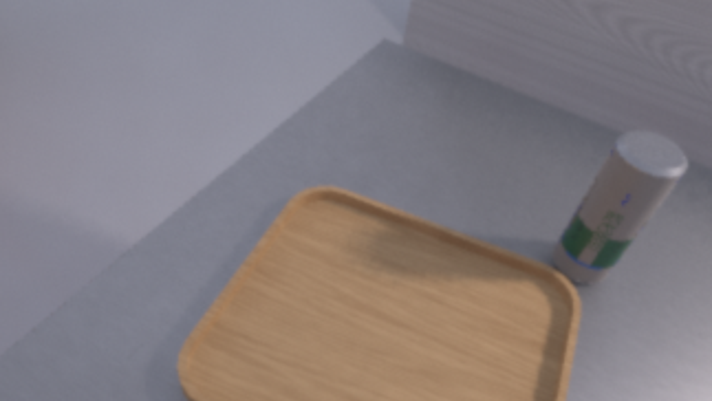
Camera-to-can near (618, 206) range? Answer in m. Answer: 0.443 meters
The tray near (395, 360) vs the surface at (488, 221): is the first one nearer the camera? (Y/N) Answer: Y
So how far away from us is the surface at (382, 53) in this picture? Answer in m. Answer: 0.755 meters
Estimate the distance from the camera to the surface at (490, 139). Answer in m. Answer: 0.648 meters
depth from camera for the surface at (298, 366)
Answer in m. Answer: 0.407 meters
Compare the depth of the surface at (475, 388) and the surface at (642, 100). Which is farther? Answer: The surface at (642, 100)
For the log: distance between the surface at (298, 366) and the can near (618, 206)? Answer in m. Answer: 0.275 meters
Now find how far the surface at (488, 221) is from the tray near (395, 360). Answer in m. Answer: 0.191 meters
